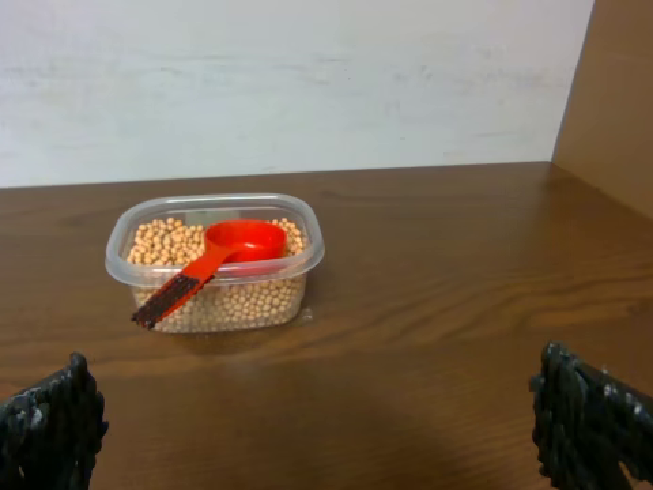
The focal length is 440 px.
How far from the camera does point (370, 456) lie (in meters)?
0.260

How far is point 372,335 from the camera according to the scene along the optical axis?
0.351 metres

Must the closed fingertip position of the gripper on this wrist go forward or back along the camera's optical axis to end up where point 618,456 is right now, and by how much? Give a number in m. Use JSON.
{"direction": "back", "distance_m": 0.028}

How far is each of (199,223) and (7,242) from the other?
226mm

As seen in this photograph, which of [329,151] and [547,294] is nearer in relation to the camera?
[547,294]

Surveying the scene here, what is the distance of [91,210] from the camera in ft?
1.658

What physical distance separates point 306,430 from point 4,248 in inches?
14.46

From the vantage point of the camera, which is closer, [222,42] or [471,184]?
[222,42]

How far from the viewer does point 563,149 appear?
2.296 feet

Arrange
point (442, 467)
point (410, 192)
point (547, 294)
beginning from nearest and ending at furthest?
point (442, 467)
point (547, 294)
point (410, 192)

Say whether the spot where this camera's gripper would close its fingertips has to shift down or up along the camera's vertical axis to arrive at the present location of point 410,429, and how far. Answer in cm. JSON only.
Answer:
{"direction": "down", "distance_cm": 8.1}

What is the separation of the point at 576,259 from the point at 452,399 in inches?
10.16

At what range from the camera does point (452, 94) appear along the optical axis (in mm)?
632

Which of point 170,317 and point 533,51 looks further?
point 533,51

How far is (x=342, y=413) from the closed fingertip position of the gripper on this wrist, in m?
0.205

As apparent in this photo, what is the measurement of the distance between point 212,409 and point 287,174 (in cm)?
39.8

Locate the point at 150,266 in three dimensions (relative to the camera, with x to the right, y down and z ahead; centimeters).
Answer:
(-12.8, 1.5, 31.6)

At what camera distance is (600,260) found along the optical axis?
1.536ft

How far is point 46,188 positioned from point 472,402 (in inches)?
21.64

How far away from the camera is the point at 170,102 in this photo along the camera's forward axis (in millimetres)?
536

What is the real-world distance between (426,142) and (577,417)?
2.037 feet

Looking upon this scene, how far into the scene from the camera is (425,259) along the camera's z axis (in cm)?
45.2

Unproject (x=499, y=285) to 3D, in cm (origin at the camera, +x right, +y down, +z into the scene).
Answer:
(16.3, 3.8, 42.1)

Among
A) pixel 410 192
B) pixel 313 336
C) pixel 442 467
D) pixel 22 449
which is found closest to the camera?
pixel 22 449

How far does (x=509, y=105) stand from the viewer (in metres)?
0.666

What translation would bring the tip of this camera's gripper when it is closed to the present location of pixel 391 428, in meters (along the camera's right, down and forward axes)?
(0.044, 0.081, 0.184)

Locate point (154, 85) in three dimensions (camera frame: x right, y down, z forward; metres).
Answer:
(-0.207, -0.192, 0.520)
